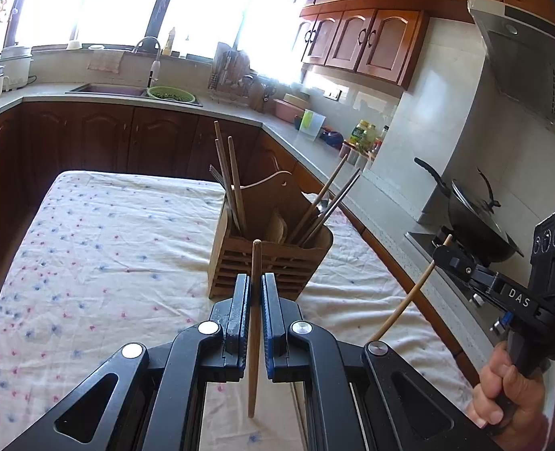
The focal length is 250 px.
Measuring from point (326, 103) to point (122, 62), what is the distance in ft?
4.951

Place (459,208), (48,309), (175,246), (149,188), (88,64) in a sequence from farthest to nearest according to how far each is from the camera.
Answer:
1. (88,64)
2. (459,208)
3. (149,188)
4. (175,246)
5. (48,309)

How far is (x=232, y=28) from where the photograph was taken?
1456 mm

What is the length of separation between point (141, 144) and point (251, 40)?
1266mm

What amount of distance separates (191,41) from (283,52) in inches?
29.07

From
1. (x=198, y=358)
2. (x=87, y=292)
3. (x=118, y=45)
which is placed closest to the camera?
(x=198, y=358)

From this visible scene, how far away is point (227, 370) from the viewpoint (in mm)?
70

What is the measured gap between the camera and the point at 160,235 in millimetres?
399

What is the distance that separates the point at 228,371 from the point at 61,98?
1.424 metres

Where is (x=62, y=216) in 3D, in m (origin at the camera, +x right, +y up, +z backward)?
(-0.384, 0.013, -0.323)

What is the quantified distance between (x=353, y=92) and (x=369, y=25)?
21.79 inches

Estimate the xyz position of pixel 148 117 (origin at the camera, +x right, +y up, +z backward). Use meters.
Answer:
(-0.644, 0.552, -1.050)

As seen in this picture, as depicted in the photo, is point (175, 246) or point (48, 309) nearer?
point (48, 309)

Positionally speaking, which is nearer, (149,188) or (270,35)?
(149,188)

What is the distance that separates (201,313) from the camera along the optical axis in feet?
1.021

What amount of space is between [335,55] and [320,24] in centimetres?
38.6

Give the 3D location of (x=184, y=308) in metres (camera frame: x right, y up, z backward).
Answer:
(-0.123, -0.114, -0.305)

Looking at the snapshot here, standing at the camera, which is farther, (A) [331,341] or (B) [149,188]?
(B) [149,188]

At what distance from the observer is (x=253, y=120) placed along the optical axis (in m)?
1.293

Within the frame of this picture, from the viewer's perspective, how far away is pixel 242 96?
1.532 metres

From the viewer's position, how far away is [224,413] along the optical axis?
21.0 cm

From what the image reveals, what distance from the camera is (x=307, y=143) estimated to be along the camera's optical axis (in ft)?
4.048

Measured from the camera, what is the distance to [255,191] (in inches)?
12.83
